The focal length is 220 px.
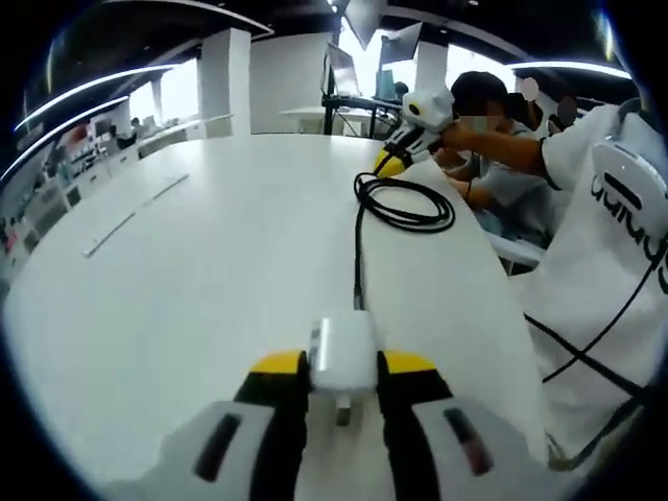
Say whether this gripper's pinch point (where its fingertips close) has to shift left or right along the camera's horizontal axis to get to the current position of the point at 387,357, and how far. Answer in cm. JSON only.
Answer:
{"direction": "right", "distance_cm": 2.6}

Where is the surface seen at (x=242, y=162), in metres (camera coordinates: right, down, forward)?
(-0.218, -0.199, 0.438)

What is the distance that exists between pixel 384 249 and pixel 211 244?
18.6 centimetres

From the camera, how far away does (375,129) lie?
5.176 feet

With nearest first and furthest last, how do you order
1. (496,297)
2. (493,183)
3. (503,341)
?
(503,341), (496,297), (493,183)

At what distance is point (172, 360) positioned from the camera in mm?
109

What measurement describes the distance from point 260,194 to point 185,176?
24.4 cm

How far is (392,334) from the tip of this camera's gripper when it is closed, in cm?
4.9

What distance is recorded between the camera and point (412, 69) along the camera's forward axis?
129.44 inches

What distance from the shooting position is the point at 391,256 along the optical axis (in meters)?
0.216

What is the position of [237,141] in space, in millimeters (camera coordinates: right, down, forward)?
(-353, -379, 644)

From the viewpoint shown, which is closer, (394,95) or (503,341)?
(503,341)

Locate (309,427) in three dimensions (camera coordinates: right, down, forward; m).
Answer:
(-0.017, 0.101, 0.094)

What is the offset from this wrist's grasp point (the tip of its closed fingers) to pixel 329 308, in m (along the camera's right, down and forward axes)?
(-0.005, -0.006, 0.039)

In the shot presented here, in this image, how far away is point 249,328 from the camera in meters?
0.143

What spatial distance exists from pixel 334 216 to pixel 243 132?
15.120ft

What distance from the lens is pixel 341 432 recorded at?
0.303 ft

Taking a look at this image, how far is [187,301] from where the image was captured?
0.152 metres

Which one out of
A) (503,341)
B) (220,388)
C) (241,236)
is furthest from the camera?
(241,236)

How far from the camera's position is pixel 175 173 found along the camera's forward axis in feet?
1.320

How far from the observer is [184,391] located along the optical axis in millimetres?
95

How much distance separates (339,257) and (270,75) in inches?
220.31

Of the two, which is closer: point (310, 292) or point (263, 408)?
point (263, 408)

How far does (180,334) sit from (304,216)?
0.624 ft

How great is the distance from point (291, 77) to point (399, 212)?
5.288 meters

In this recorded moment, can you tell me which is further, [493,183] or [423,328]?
[493,183]

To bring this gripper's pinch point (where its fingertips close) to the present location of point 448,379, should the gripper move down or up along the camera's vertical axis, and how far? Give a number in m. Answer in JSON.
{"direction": "down", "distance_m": 0.038}
